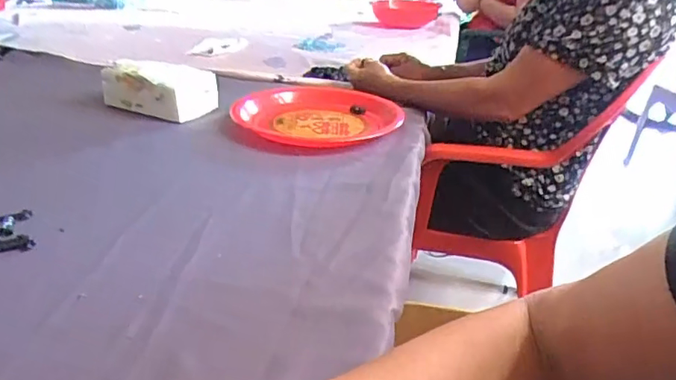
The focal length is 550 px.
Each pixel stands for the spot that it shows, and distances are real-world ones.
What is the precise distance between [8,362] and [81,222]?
18.6 cm

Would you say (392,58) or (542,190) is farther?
(392,58)

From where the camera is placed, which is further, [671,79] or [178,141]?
[671,79]

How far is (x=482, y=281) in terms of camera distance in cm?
141.3

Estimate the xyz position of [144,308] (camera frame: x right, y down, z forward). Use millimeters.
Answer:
(-155, 95, 438)

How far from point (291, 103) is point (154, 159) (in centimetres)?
27.3

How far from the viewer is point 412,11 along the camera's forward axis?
1.890m

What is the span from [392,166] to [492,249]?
38.0 cm

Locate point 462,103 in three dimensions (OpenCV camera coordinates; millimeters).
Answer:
(204, -141, 892)

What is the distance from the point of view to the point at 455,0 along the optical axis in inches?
89.79

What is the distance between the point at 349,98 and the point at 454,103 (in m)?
0.177

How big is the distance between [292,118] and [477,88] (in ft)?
0.977

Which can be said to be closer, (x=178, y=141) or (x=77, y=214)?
(x=77, y=214)

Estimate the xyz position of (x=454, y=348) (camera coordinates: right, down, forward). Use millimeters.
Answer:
(69, 95, 326)

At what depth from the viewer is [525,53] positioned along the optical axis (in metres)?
0.823

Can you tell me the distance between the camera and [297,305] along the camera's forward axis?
452 millimetres

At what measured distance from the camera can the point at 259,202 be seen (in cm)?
59.9

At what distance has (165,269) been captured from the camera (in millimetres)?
486

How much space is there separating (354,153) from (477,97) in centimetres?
25.4

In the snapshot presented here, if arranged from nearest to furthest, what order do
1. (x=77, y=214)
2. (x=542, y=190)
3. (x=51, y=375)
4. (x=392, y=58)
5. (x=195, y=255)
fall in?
(x=51, y=375)
(x=195, y=255)
(x=77, y=214)
(x=542, y=190)
(x=392, y=58)

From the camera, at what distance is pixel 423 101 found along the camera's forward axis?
943 mm

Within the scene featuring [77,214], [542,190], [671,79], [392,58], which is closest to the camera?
[77,214]

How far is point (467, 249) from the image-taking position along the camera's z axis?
1002 millimetres
